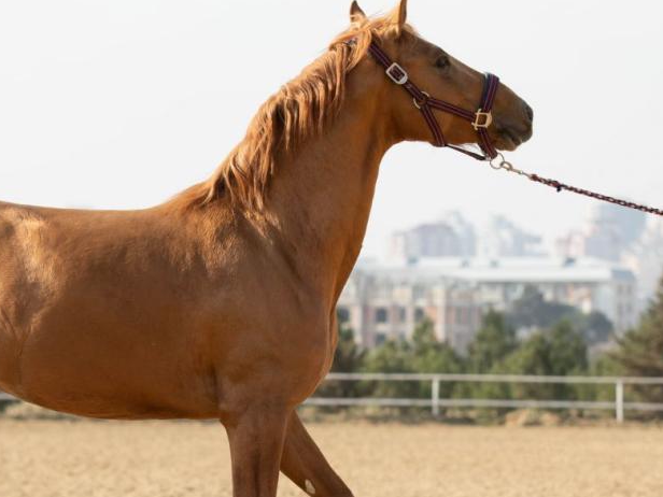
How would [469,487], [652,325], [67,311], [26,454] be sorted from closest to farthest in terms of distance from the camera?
[67,311] → [469,487] → [26,454] → [652,325]

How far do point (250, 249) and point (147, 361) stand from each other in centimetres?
58

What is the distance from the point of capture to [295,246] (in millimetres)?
5121

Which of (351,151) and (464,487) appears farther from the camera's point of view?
(464,487)

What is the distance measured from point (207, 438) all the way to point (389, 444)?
2967mm

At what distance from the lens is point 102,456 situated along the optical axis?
16.6 meters

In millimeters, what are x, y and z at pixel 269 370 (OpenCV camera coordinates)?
(-229, 452, 4876)

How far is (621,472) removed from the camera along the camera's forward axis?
48.3 feet

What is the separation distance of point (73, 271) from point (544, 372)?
24.2m

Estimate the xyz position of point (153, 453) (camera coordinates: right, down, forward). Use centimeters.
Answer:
(-235, 271, 1727)

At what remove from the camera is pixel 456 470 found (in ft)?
49.4

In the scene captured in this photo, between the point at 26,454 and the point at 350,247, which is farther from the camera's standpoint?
the point at 26,454

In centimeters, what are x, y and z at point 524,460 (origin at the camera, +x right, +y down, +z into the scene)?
(239, 264, 1648)

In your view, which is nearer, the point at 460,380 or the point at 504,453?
the point at 504,453

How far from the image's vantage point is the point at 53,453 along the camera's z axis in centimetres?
1720

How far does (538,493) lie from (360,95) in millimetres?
7921

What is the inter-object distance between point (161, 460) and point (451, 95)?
37.8ft

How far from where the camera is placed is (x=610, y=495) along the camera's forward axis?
40.3ft

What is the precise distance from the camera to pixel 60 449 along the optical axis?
58.9 ft

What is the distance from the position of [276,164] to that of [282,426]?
1.06 meters

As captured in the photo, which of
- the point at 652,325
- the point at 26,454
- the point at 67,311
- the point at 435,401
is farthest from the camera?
the point at 652,325

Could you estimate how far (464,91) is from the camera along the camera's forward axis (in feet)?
17.5

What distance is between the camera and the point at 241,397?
4.86 meters
